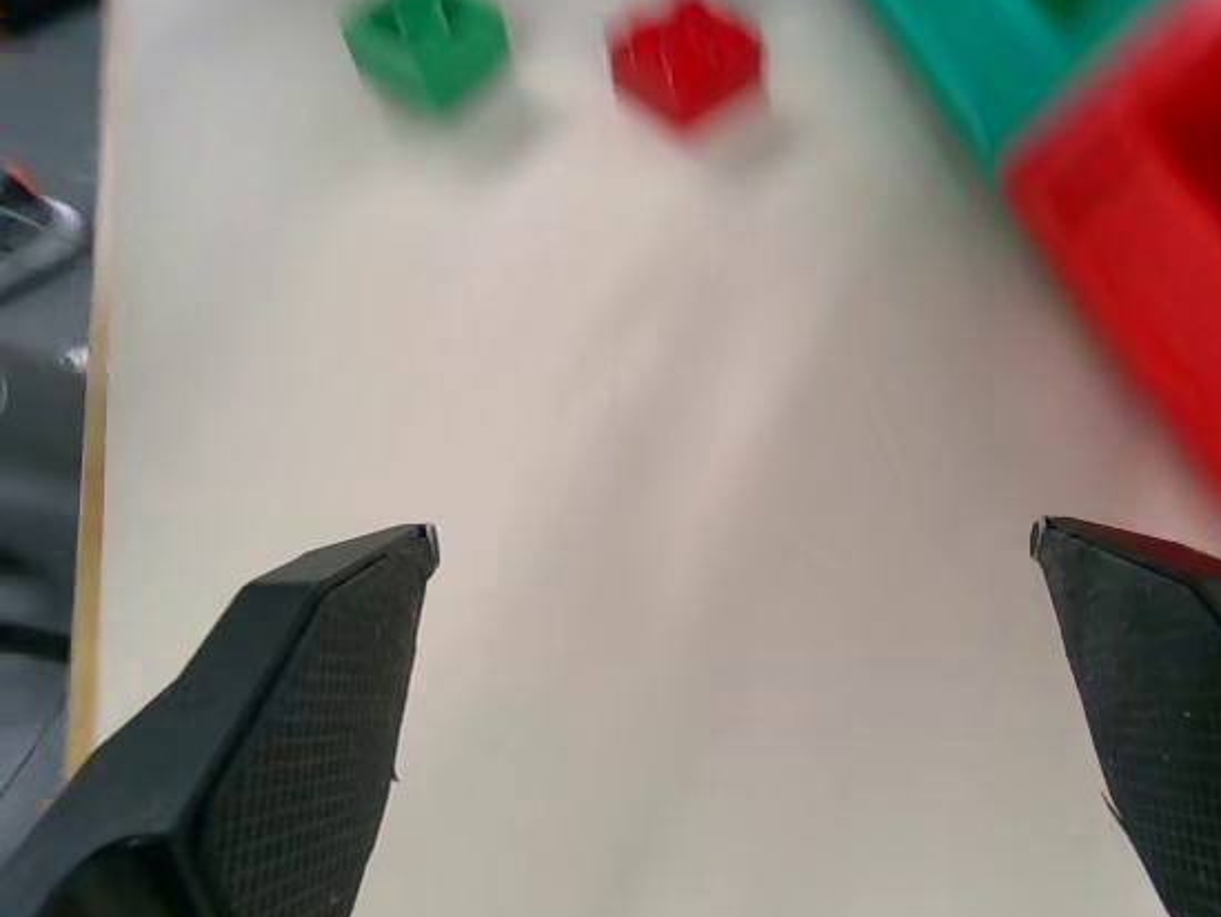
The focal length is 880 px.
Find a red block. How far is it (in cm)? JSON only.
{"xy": [689, 58], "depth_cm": 24.1}
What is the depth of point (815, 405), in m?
0.210
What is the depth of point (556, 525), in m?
0.199
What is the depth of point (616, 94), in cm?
26.3
